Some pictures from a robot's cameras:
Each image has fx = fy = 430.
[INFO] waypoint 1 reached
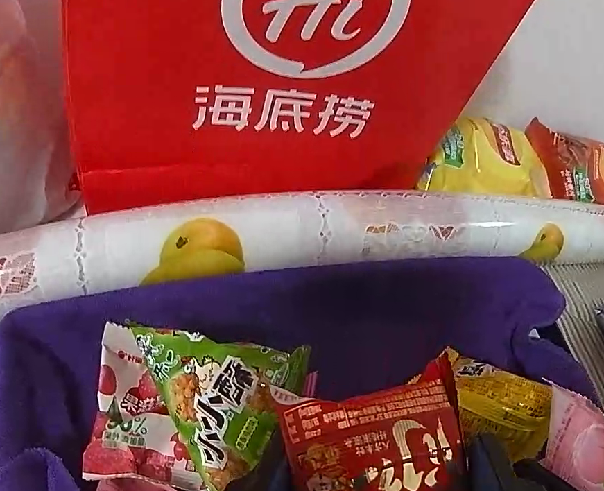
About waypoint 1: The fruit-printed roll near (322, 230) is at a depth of 22.2cm.
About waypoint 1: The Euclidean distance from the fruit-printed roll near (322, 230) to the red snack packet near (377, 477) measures 14.5cm.
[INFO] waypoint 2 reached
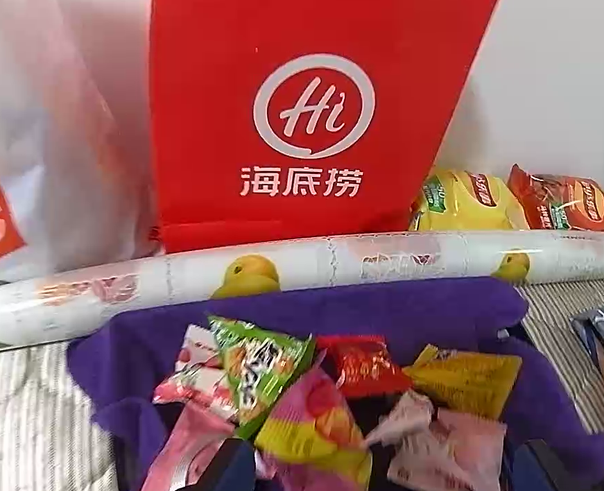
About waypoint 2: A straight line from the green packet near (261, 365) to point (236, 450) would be 13.6cm long.
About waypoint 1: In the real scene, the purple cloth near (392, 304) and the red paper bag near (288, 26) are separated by 16.5cm, point to point.
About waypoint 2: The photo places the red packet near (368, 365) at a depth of 28.0cm.
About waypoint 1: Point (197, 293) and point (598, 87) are 49.3cm apart.
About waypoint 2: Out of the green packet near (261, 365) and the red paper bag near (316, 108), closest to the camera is the green packet.
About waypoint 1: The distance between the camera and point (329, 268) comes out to 23.2cm.
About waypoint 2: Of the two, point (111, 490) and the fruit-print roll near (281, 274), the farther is the fruit-print roll near (281, 274).
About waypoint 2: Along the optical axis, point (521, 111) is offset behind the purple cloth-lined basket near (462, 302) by 12.2cm.
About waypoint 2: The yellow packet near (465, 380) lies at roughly 26.5cm from the camera.
